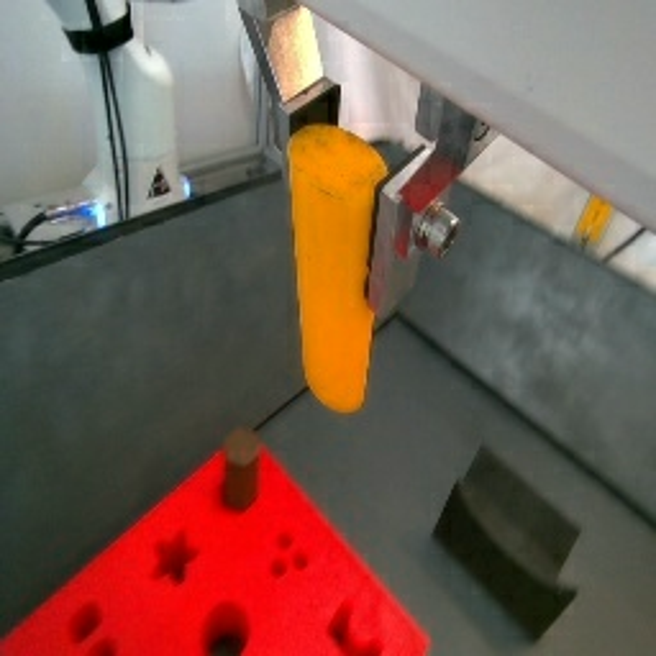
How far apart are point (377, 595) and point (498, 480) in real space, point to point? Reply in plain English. Around 0.209 m, point to point.
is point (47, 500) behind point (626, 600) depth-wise No.
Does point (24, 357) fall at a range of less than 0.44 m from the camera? Yes.
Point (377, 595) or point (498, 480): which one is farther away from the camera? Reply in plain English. Point (498, 480), by depth.
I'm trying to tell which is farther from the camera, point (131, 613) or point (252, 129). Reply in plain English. point (252, 129)
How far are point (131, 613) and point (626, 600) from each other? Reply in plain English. Roughly 0.495 m.
